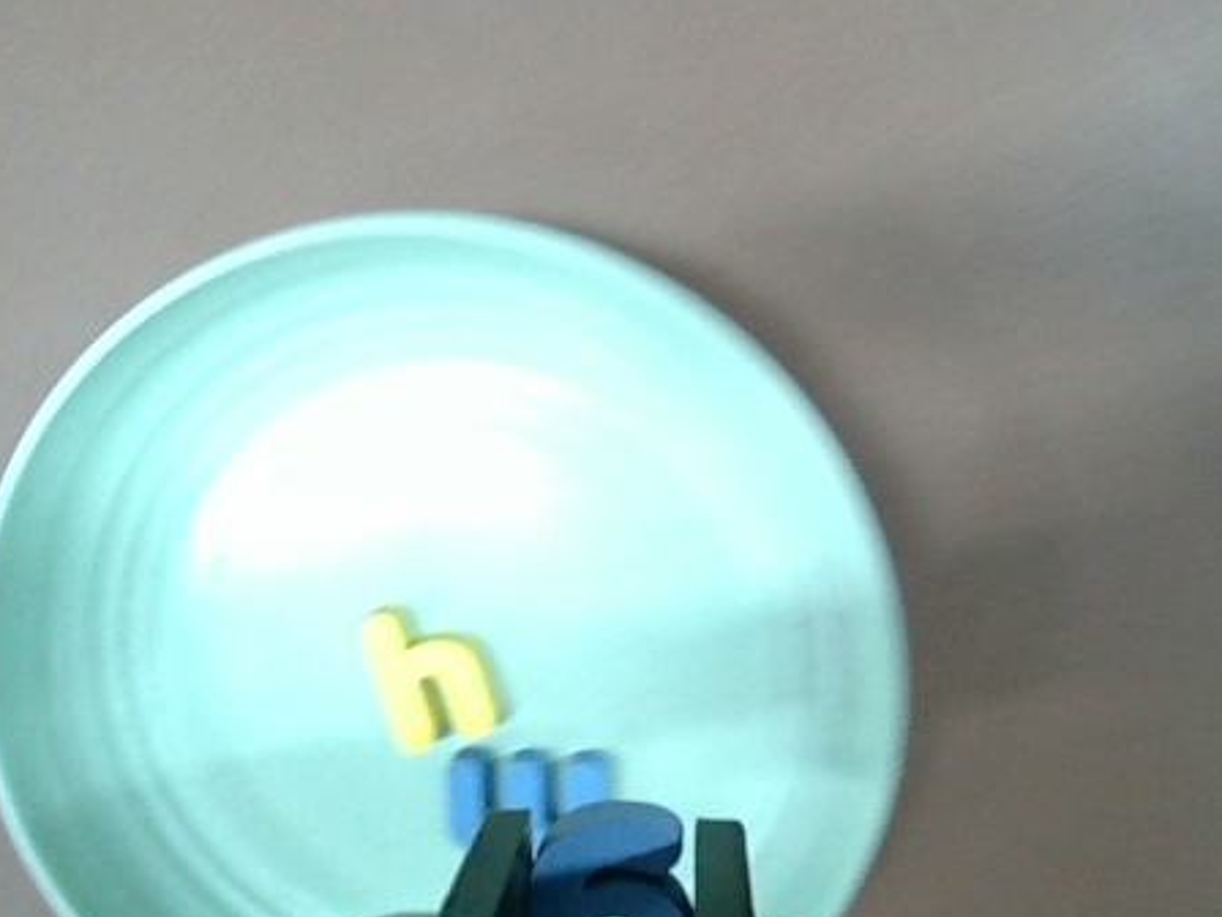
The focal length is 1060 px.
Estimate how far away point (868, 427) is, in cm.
23.6
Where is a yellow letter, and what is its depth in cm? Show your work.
Position in the image: (440, 667)
Edges: (377, 693), (479, 655)
Span in the image = sqrt((479 - 377)**2 + (693 - 655)**2) = 109 px
Real span ~ 2.5 cm
Depth = focal length * real span / span in the image = 1060 * 2.5 / 109 = 24.3 cm
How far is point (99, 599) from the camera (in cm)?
23.8
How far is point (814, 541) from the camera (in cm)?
22.3
